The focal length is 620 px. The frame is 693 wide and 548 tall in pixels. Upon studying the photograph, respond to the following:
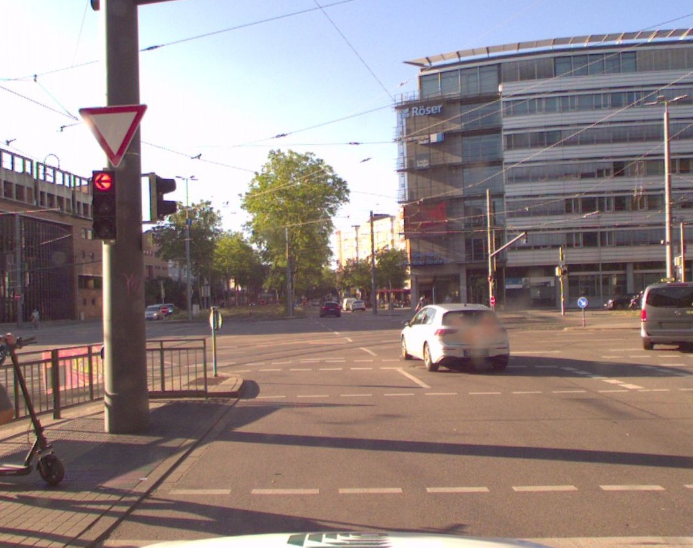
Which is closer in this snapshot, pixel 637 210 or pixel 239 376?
pixel 239 376

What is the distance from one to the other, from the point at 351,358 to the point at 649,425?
31.0 feet

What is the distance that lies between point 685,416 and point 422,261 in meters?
55.4

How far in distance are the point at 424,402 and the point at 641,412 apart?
116 inches

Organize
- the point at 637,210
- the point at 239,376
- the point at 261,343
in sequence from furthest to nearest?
the point at 637,210 → the point at 261,343 → the point at 239,376

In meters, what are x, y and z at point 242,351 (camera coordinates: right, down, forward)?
(-3.42, 2.51, 19.93)

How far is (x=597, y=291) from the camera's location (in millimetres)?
60404

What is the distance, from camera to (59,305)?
75.5 m

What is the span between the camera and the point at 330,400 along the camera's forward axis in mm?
9523

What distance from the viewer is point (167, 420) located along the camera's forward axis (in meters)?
7.99

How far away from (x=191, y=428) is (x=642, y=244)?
2349 inches

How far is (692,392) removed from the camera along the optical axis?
9817 millimetres

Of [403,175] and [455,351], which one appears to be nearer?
[455,351]

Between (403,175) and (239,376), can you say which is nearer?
(239,376)

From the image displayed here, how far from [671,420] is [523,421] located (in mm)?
1801

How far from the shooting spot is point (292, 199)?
216ft

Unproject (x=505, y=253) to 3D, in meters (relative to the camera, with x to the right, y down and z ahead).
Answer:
(15.42, -1.92, 60.90)

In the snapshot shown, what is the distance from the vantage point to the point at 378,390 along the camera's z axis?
10553 mm

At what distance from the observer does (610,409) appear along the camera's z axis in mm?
8531

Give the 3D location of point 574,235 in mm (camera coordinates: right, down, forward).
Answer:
(21613, -3532, 59921)

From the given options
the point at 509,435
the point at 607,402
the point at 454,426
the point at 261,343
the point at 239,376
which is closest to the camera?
the point at 509,435

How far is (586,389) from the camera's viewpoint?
33.9 feet

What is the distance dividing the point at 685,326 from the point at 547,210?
4591 cm
